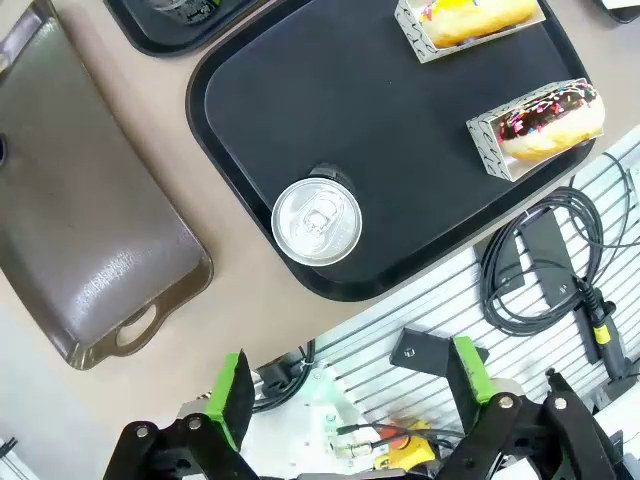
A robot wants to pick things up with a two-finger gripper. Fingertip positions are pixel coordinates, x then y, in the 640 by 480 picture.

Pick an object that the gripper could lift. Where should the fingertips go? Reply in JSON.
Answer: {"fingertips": [[264, 197], [373, 226]]}

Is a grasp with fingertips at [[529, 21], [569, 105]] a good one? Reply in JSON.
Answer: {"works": false, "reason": "finger_hits_object"}

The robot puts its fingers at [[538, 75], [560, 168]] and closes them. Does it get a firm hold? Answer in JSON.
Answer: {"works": true}

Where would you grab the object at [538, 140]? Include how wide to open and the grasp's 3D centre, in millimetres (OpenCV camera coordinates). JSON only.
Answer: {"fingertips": [[532, 85], [562, 160]], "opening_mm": 62, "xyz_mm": [170, -90, 221]}

